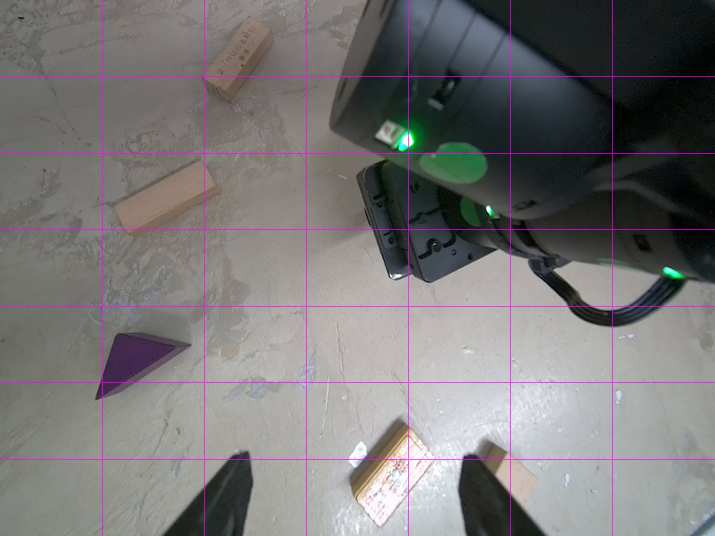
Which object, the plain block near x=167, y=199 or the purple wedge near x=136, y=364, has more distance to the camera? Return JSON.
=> {"result": "plain block"}
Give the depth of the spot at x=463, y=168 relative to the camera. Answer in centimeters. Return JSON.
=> {"result_cm": 7.5}
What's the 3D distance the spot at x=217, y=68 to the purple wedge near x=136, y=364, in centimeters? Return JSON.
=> {"result_cm": 23.5}
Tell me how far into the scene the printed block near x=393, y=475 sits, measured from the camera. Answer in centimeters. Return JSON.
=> {"result_cm": 24.5}
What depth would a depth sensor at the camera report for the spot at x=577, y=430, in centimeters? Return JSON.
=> {"result_cm": 28.0}
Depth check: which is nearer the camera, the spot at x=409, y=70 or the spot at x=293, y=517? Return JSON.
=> {"result": "spot at x=409, y=70"}
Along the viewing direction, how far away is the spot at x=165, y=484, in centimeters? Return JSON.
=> {"result_cm": 24.1}
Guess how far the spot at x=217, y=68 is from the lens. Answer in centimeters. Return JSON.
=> {"result_cm": 28.3}
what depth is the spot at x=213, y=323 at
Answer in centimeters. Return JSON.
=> {"result_cm": 26.2}
